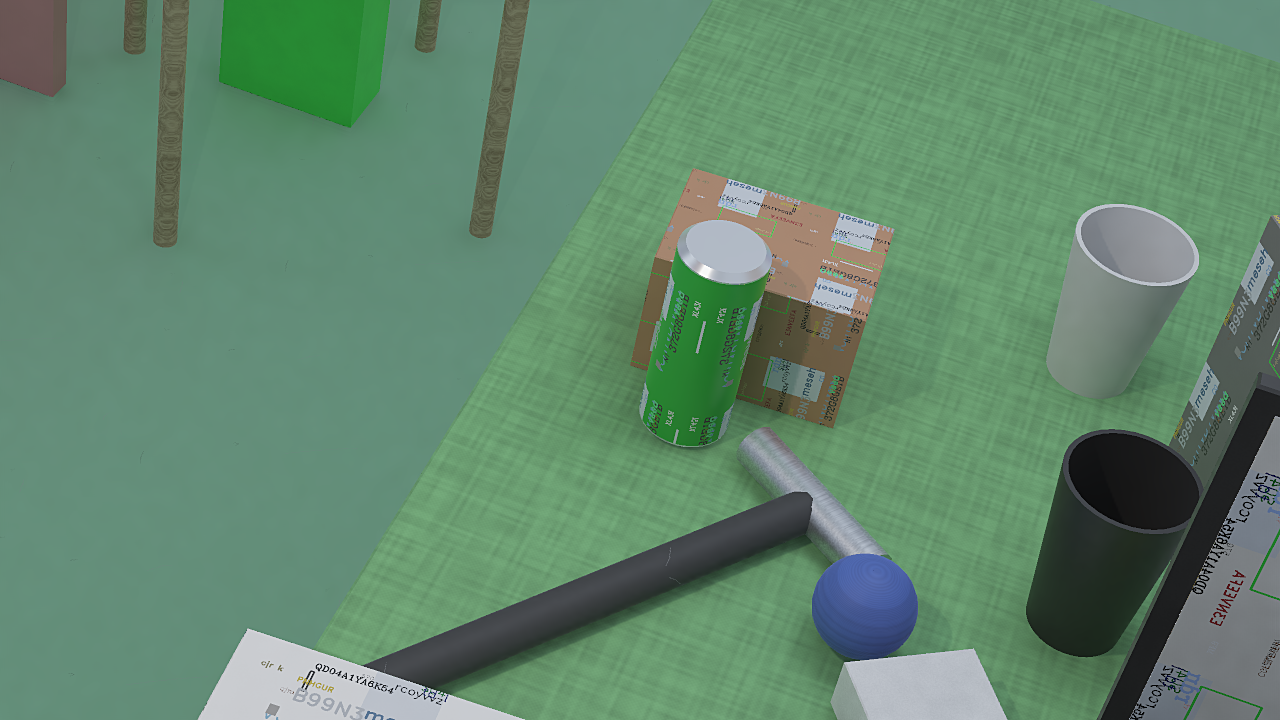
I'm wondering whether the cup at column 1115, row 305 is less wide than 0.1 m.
yes
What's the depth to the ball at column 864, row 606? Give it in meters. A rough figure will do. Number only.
1.3
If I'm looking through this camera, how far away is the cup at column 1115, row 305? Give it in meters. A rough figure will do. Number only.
1.4
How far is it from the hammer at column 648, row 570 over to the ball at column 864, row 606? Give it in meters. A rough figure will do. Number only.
0.1
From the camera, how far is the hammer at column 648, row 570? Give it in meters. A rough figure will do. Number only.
1.3
